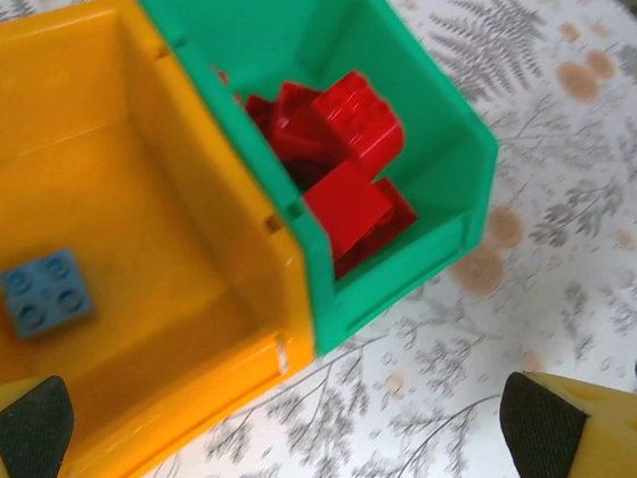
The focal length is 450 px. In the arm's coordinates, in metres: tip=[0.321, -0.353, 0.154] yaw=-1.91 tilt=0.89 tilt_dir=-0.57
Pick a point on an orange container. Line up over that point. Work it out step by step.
Orange container: at (161, 96)
Going straight down, the gripper lands at: (221, 409)
Error right in the image: about -0.035 m
Error up in the image: about 0.123 m
Image right, in the arm's axes = (cos(yaw), sin(yaw)) = (cos(-1.91), sin(-1.91)) = (-0.333, -0.943)
Image up, in the arm's axes = (-sin(yaw), cos(yaw)) = (0.943, -0.333)
Move = error right * image right + error up * image up = -0.035 * (-0.333, -0.943) + 0.123 * (0.943, -0.333) = (0.128, -0.008) m
Target = tip + move = (0.321, -0.353) + (0.128, -0.008) = (0.449, -0.361) m
Distance to move = sqrt(0.128^2 + (-0.008)^2) = 0.128 m
Lined up before moving (within 0.02 m)? 0.128 >= 0.02, so no
